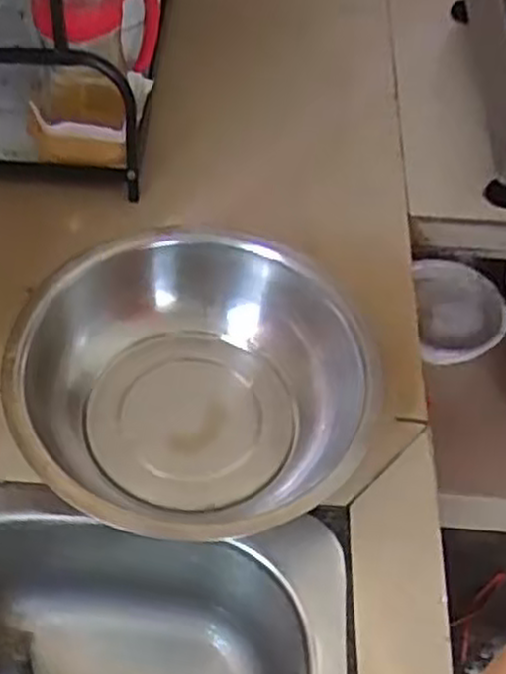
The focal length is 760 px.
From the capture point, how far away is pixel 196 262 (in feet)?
2.160

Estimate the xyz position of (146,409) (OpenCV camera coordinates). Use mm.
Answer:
(-89, 60, 626)

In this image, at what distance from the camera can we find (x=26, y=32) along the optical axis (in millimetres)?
853

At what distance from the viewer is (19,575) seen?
24.72 inches

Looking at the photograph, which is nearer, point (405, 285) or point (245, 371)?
point (245, 371)

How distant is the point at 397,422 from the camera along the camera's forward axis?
25.67 inches

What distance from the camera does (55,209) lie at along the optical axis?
76.2 centimetres

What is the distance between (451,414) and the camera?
1.326m

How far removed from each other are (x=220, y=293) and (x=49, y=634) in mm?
352

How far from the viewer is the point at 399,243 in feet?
2.671

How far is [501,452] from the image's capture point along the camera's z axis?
131.1cm

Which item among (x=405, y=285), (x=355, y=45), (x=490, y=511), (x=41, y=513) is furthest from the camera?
(x=490, y=511)

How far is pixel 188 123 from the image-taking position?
1.025 meters

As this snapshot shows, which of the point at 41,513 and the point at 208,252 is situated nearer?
the point at 41,513

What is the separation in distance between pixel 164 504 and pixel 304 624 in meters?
0.141

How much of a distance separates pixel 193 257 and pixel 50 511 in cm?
24.3

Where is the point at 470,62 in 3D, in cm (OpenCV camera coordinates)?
(24.5, -30.7, 99.3)

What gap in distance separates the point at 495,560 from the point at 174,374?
84.9 cm

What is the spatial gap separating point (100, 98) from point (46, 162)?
0.082m

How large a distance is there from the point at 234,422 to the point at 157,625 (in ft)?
0.679

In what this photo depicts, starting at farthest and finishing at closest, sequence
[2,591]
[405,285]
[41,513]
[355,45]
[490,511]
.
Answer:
[490,511] > [355,45] > [405,285] > [2,591] > [41,513]

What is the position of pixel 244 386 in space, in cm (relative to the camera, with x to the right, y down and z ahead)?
(-0.8, 4.4, 65.8)

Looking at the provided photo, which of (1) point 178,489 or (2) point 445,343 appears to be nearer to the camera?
(1) point 178,489
